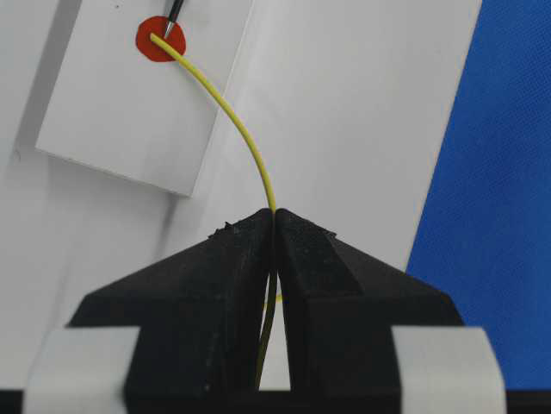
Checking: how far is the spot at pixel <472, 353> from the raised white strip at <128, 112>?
They're about 14.8 cm apart.
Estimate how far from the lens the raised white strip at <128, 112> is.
Estimated at 18.6 cm.
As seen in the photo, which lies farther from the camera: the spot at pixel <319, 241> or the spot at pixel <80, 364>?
The more distant is the spot at pixel <319, 241>.
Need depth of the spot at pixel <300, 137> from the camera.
I'd say 21.1 cm.
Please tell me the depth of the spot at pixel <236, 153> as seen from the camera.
Close to 20.7 cm.
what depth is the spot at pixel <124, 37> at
About 18.4 cm.
